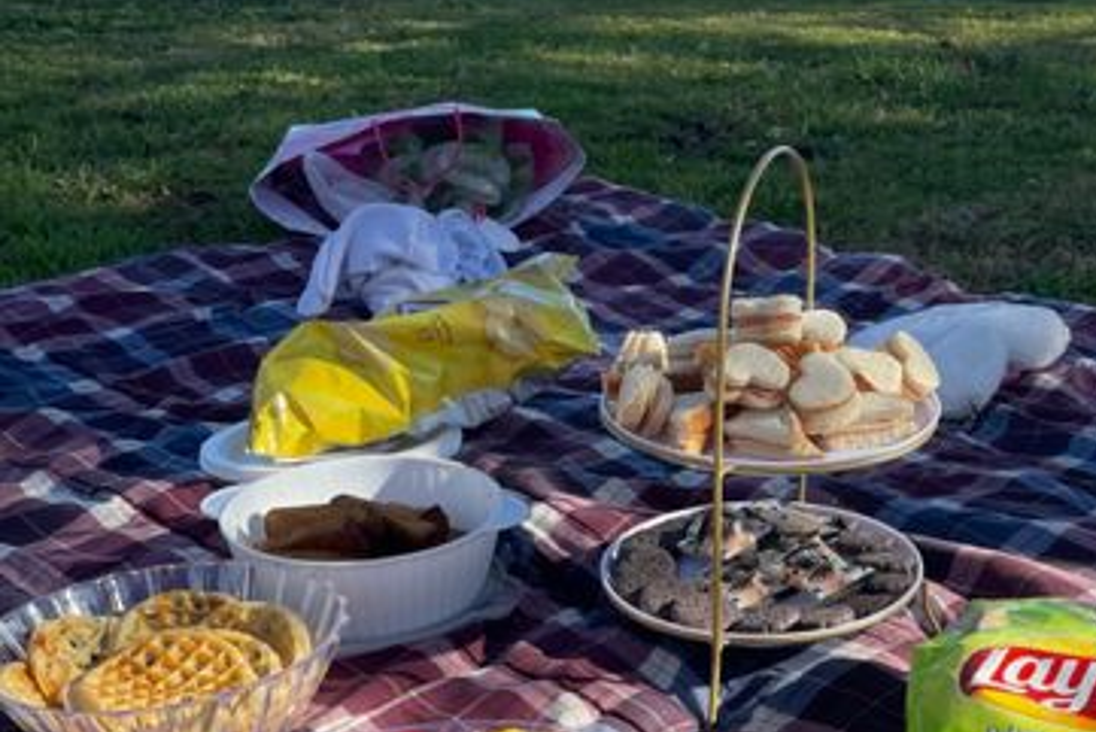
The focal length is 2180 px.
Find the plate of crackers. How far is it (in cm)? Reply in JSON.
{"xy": [772, 393], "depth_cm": 134.2}
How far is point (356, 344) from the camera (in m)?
1.681
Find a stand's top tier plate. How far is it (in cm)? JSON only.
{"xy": [781, 460], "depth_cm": 131.5}
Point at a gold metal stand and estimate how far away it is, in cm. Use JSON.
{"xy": [718, 408], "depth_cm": 127.5}
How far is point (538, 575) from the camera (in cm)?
158.6
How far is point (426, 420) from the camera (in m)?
1.745
